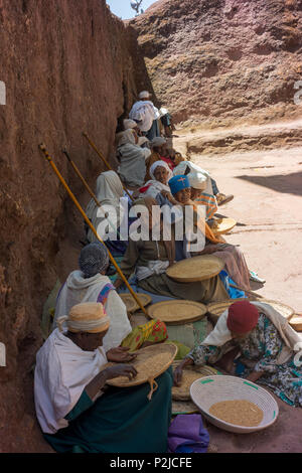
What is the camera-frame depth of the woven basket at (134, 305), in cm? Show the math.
Edges: (121, 298), (151, 298)
Real size across the line of sight ≈ 32.4 cm
Size in pixels = 151 - 121 = 30 px
Focal length ≈ 450 px
Depth = focal length * real size / size in pixels = 450 * 32.4 / 30 = 486.0 cm
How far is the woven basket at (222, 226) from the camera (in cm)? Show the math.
Edges: (215, 233), (233, 218)
Real size across the line of sight ≈ 33.2 cm
Size in pixels = sqrt((233 - 215)^2 + (233 - 218)^2) = 23 px
Depth = focal length * real size / size in pixels = 450 * 33.2 / 23 = 649.6 cm
